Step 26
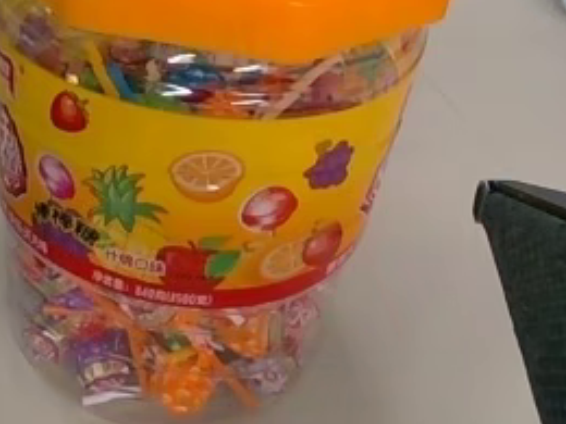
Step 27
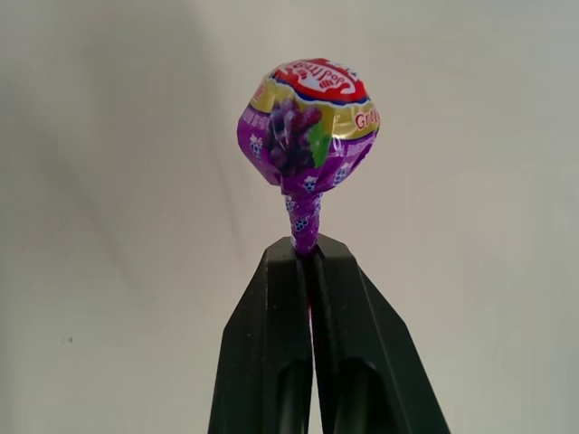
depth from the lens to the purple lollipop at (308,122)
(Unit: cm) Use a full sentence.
Along the camera's viewing axis, the purple lollipop at (308,122) is 6.9 centimetres out.
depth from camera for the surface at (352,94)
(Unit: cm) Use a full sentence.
From the viewpoint of this photo, the surface at (352,94) is 7.1 centimetres away.
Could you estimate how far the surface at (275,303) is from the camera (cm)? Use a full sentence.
The camera depth at the surface at (275,303) is 6.9 centimetres.
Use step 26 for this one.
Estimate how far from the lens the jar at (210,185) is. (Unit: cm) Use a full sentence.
From the look of it, the jar at (210,185) is 24.7 centimetres from the camera.
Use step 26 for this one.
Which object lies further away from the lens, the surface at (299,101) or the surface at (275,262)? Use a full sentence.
Of the surface at (299,101) and the surface at (275,262), the more distant from the viewpoint is the surface at (275,262).
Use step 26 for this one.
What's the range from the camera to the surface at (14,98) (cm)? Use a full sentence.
From the lens, the surface at (14,98) is about 25.2 centimetres away.
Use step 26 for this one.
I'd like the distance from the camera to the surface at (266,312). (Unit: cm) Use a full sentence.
The distance between the camera and the surface at (266,312) comes out to 29.4 centimetres.
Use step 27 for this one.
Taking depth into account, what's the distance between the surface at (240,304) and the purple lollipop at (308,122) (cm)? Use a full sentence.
Going straight from the surface at (240,304) to the purple lollipop at (308,122) covers 3.8 centimetres.
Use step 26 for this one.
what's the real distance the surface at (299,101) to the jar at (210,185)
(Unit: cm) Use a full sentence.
The segment joining the surface at (299,101) and the jar at (210,185) has a length of 3.6 centimetres.
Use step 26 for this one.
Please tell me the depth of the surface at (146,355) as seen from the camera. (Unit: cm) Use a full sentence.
Relative to the camera, the surface at (146,355) sits at a depth of 30.3 centimetres.
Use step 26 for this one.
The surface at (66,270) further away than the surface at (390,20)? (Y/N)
Y
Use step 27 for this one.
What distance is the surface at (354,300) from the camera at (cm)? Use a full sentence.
The z-distance from the camera to the surface at (354,300) is 6.8 centimetres.
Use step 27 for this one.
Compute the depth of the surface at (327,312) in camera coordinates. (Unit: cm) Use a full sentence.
The range from the camera to the surface at (327,312) is 6.6 centimetres.
